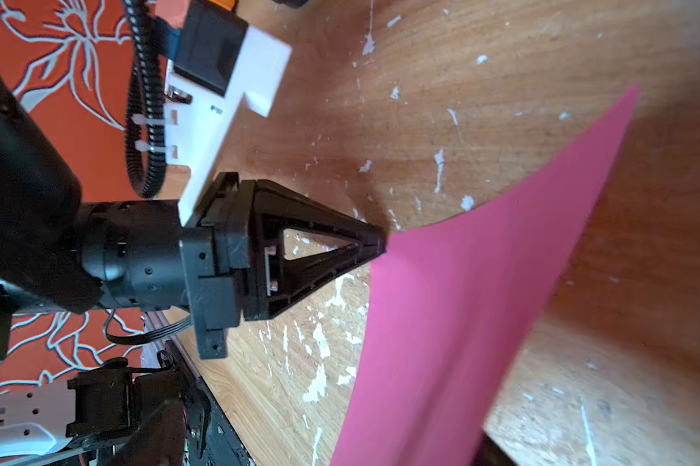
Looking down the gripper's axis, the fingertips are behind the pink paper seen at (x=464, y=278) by 69 mm.
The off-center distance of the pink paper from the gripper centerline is 76 mm to the right.
